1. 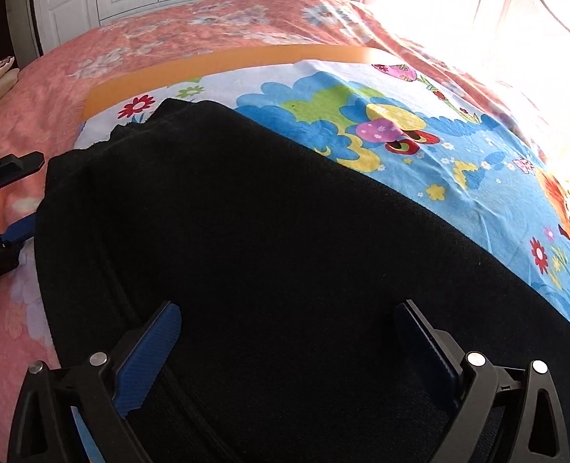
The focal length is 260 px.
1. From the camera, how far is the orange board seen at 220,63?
29.7 centimetres.
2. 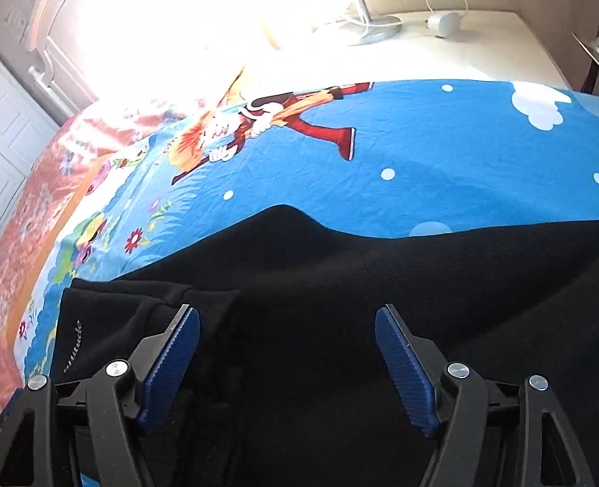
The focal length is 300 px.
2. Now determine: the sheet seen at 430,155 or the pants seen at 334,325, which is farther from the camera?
The sheet.
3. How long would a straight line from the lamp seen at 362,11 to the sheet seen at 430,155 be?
45.9 centimetres.
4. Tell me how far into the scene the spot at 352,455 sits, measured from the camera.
12.7 centimetres.
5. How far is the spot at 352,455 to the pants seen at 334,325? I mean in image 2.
7.9 centimetres.
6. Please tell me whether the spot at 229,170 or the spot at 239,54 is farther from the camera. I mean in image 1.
The spot at 239,54.
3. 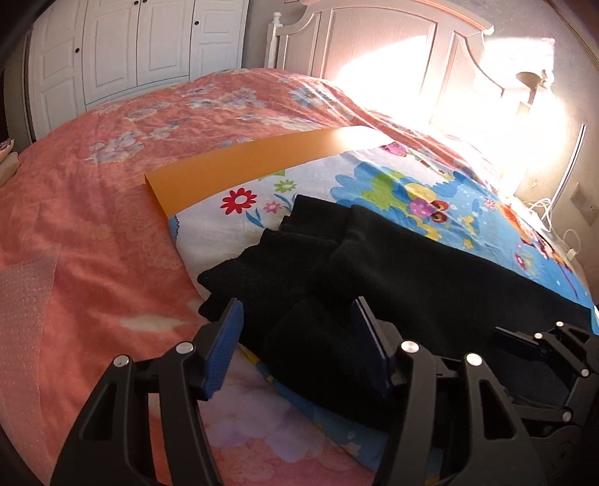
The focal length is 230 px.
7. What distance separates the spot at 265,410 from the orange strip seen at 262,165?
29.1 centimetres.
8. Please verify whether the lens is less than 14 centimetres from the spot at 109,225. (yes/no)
No.
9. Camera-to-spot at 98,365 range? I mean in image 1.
5.5 centimetres.
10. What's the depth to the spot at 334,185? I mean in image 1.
13.3 centimetres.
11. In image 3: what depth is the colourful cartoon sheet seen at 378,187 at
32.4 centimetres.
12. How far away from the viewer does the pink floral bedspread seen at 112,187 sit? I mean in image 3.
26.7 centimetres.
